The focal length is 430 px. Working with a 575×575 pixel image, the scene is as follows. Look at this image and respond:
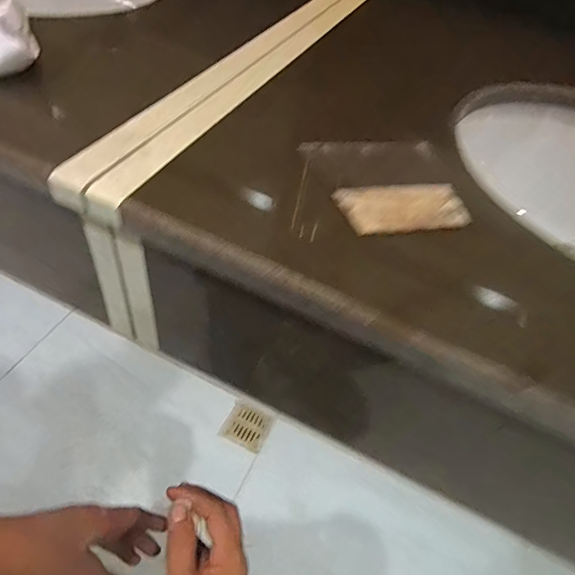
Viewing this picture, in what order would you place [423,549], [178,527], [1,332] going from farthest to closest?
[1,332]
[423,549]
[178,527]

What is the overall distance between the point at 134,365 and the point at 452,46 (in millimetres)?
929

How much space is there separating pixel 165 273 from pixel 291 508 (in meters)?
0.563

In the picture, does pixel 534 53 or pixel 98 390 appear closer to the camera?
pixel 534 53

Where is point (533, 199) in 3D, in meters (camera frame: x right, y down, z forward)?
(0.326, -0.117, 0.571)

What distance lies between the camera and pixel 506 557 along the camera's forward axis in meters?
0.883

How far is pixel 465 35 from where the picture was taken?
0.655 m

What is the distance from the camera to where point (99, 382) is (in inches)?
40.51

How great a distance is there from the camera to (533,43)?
613 mm

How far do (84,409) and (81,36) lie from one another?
80.3cm

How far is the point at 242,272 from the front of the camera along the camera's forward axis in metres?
0.261

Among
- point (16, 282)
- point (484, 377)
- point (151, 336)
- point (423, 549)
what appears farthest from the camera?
point (16, 282)

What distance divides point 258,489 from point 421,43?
35.88 inches

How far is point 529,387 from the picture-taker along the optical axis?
0.230 metres

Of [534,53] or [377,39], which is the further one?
[377,39]

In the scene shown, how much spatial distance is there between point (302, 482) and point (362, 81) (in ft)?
2.655

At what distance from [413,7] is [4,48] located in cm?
58.4

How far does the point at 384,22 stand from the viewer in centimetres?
68.4

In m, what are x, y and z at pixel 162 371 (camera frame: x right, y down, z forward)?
(-0.299, 0.201, 1.030)

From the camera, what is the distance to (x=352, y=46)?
0.714 meters

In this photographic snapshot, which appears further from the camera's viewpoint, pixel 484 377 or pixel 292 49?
pixel 292 49

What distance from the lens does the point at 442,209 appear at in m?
0.308

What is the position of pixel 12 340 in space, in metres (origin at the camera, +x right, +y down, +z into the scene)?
(-0.687, 0.131, 1.076)
